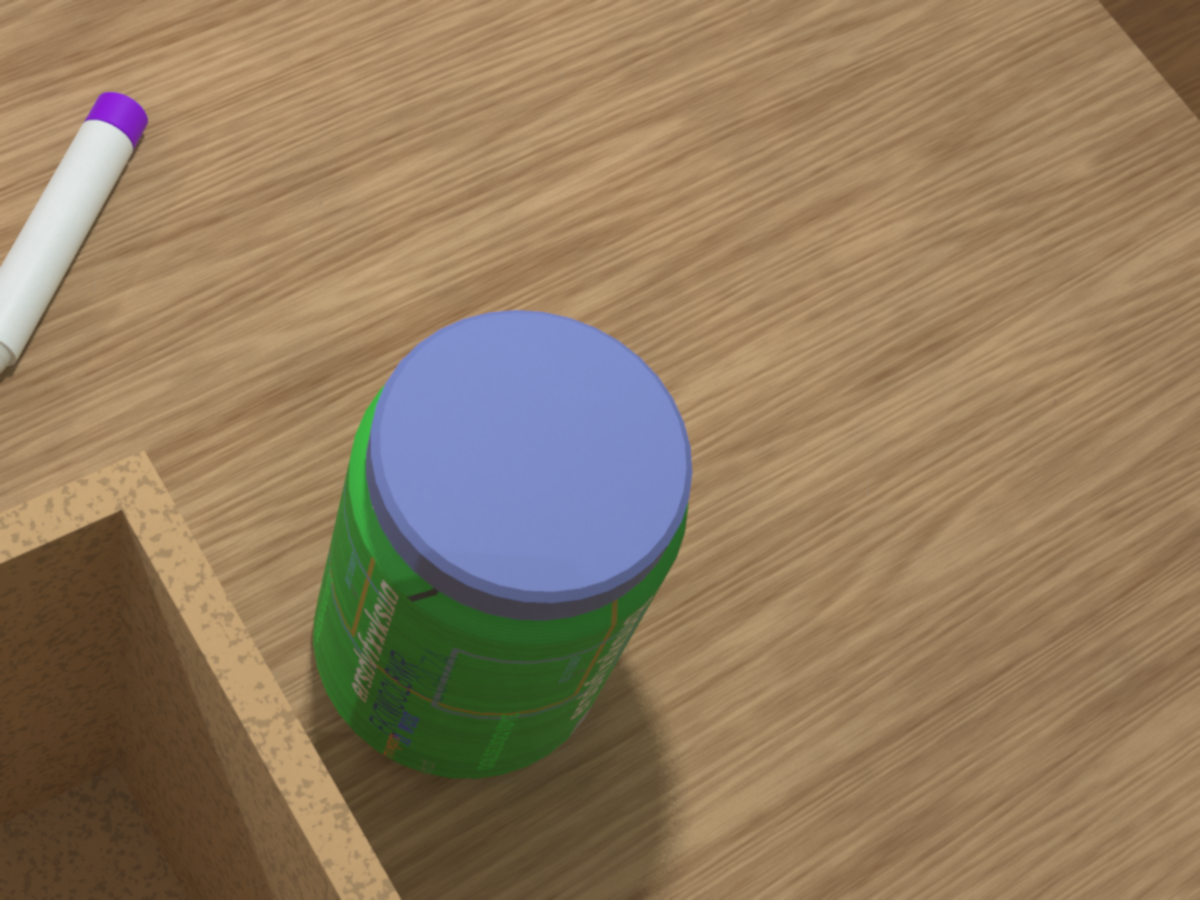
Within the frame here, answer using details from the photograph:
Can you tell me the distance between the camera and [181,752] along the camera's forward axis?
1.658 feet

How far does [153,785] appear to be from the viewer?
0.56 m

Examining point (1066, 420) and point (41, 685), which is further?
point (1066, 420)

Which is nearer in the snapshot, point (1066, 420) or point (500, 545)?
point (500, 545)

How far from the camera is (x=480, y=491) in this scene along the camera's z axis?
0.52 meters

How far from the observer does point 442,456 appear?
0.52 meters

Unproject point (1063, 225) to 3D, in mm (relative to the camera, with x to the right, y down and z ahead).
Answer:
(159, -77, 750)

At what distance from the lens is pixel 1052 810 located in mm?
651

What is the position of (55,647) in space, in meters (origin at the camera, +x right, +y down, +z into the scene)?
(-0.124, 0.045, 0.497)

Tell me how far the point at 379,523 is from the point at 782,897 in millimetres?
182

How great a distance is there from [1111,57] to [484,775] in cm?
36.5

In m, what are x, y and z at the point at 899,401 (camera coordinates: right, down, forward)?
(0.097, -0.016, 0.705)

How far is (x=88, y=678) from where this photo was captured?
52.6cm

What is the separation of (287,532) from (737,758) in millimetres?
147

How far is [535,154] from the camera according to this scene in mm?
719

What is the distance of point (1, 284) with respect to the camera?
2.102ft

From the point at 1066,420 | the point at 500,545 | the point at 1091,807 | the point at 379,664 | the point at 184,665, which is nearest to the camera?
the point at 184,665

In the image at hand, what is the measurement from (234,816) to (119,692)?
0.08 m

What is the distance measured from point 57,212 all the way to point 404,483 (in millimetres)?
199

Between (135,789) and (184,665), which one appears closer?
(184,665)

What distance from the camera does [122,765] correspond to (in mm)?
587

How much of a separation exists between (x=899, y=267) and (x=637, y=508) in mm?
237

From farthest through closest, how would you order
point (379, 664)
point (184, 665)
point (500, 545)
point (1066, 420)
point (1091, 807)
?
point (1066, 420) → point (1091, 807) → point (379, 664) → point (500, 545) → point (184, 665)
